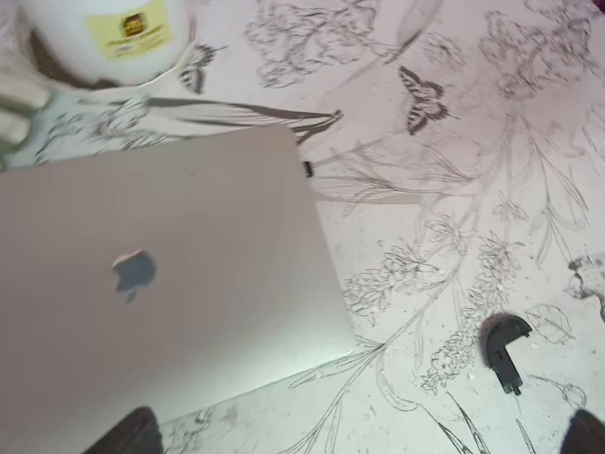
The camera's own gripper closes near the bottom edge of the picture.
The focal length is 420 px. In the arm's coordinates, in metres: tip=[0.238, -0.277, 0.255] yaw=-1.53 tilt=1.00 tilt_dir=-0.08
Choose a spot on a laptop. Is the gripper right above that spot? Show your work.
Laptop: at (110, 283)
Spot straight below the gripper: (303, 445)
Offset right in the image ≈ -0.156 m
Offset up in the image ≈ 0.102 m
Image right, in the arm's axes = (cos(yaw), sin(yaw)) = (cos(-1.53), sin(-1.53)) = (0.041, -0.999)
Image up, in the arm's axes = (-sin(yaw), cos(yaw)) = (0.999, 0.041)
Move = offset right × image right + offset up × image up = -0.156 × (0.041, -0.999) + 0.102 × (0.999, 0.041) = (0.096, 0.160) m
Target = tip + move = (0.238, -0.277) + (0.096, 0.160) = (0.334, -0.117) m
Length of the move = √(0.096² + 0.160²) = 0.187 m
Lined up (within 0.02 m)? 0.187 ≥ 0.02, so no
